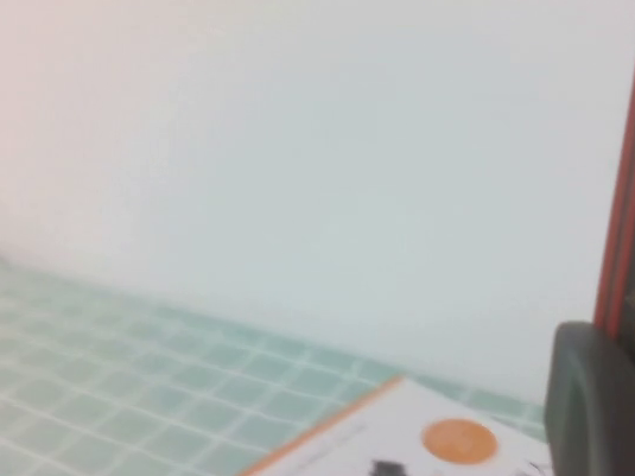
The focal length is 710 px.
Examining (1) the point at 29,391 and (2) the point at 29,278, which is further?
(2) the point at 29,278

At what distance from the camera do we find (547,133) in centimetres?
49.1

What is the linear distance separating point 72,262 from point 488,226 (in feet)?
1.50

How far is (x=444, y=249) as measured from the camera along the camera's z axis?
0.56m

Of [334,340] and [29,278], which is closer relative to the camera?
[334,340]

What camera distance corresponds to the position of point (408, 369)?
60.9cm

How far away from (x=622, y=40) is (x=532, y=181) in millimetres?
108

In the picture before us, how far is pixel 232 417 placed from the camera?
0.55 m

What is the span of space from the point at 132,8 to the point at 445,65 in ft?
0.93

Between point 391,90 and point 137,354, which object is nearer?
point 391,90

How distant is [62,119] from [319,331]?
327mm

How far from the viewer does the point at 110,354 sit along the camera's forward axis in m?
0.65

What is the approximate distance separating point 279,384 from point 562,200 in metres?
0.27

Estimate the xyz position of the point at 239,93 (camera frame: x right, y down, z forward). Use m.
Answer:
(-0.065, -0.120, 0.598)

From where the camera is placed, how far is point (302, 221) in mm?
615

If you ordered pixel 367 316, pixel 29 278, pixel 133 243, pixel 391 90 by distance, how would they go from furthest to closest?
pixel 29 278
pixel 133 243
pixel 367 316
pixel 391 90

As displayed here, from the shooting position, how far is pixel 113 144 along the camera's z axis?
68.7 cm

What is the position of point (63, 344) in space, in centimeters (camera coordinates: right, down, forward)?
(-23.2, 9.8, 66.4)

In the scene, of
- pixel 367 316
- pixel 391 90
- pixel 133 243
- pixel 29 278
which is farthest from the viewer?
pixel 29 278

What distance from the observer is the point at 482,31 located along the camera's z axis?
1.599ft

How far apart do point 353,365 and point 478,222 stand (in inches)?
6.76

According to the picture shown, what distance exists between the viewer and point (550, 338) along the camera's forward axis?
21.29 inches

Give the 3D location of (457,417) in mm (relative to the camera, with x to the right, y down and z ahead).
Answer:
(103, 133, 528)
